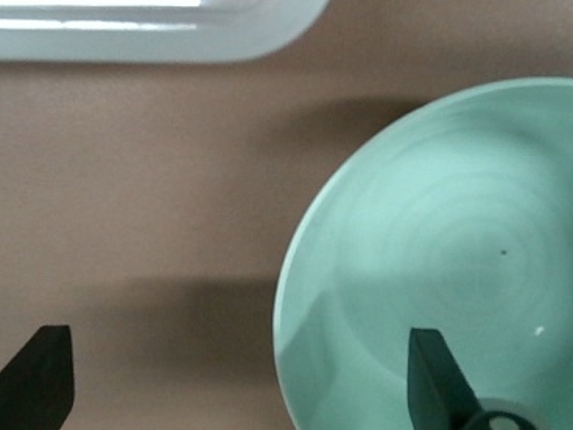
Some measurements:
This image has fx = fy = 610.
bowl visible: true
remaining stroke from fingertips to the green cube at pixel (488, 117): no green cube visible
